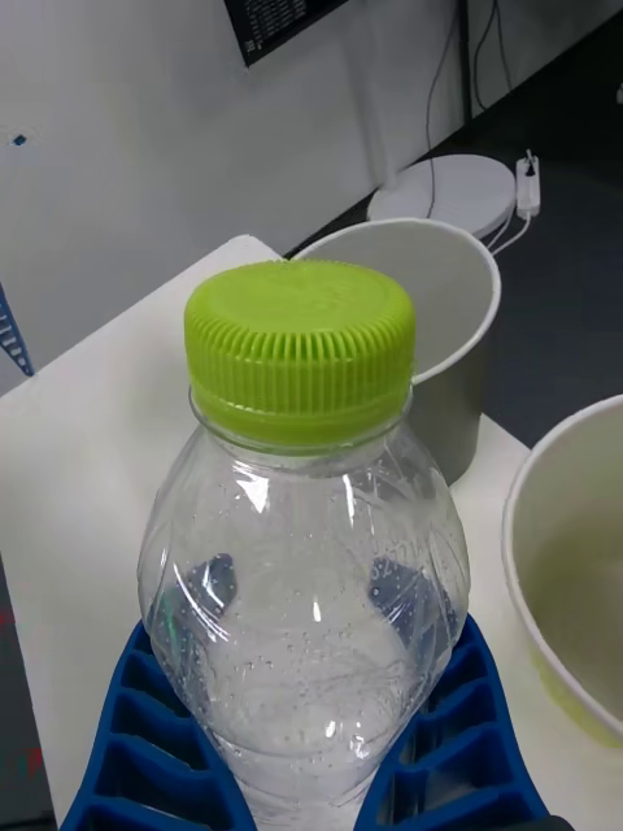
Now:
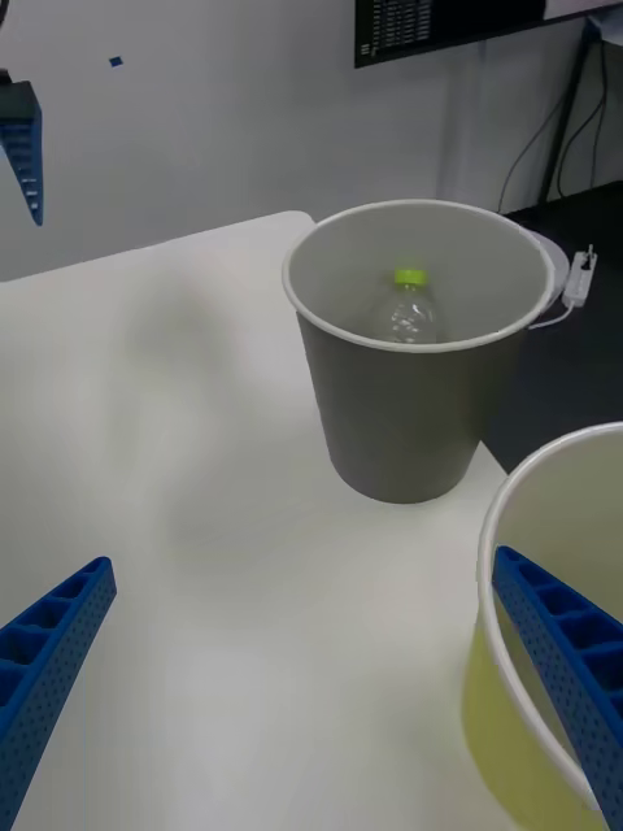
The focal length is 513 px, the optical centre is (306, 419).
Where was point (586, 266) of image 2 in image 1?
[530, 172]
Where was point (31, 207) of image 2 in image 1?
[21, 360]
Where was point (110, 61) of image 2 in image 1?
[14, 142]
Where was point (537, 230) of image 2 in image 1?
[473, 151]
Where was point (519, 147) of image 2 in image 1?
[429, 77]
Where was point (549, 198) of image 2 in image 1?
[474, 114]
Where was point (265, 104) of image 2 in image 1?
[173, 128]
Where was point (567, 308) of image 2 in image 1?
[525, 220]
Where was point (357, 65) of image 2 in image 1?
[248, 64]
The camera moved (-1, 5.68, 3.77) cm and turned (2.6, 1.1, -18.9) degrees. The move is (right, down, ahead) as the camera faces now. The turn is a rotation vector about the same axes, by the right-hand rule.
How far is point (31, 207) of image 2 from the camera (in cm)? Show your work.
Same point in image 1: (21, 360)
Lens distortion: small
Without the rotation = (21, 360) rotated by (-2.6, -1.1, 18.9) degrees = (41, 292)
Parallax in y = 292 - 207 = 85 px
Pixels from centre = 292 - 419 = -127 px
Depth = (focal length × move down - pixels from centre × move ahead) / parallax = (513 × 5.68 - (-127) × 3.77) / 85 = (2913.84 - (-478.79)) / 85 = 3392.63 / 85 = 39.9 cm
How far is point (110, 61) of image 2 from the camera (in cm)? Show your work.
Same point in image 1: (14, 142)
Lens distortion: too large to triangulate
Depth by eye ≈ 134.9 cm
